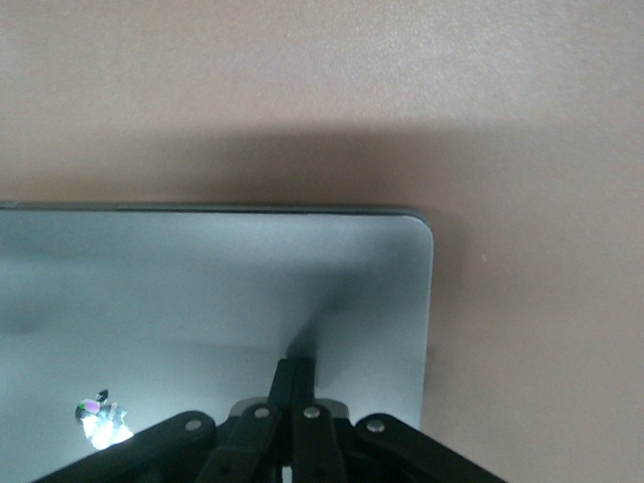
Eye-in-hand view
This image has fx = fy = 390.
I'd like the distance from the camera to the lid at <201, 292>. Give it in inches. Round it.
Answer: 6 inches
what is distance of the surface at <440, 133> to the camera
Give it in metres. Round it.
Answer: 0.14 metres
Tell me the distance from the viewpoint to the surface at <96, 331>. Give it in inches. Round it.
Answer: 7 inches
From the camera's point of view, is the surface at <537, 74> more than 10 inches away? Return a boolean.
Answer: false
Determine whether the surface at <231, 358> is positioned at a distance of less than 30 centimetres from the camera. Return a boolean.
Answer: true
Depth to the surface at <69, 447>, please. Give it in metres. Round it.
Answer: 0.20 metres
